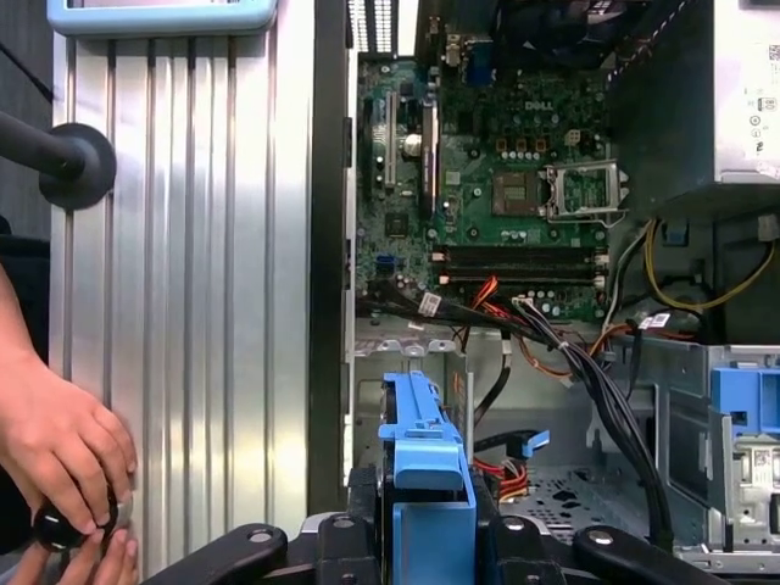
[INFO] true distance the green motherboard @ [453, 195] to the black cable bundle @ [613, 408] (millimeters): 228
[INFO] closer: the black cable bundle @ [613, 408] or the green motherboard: black cable bundle
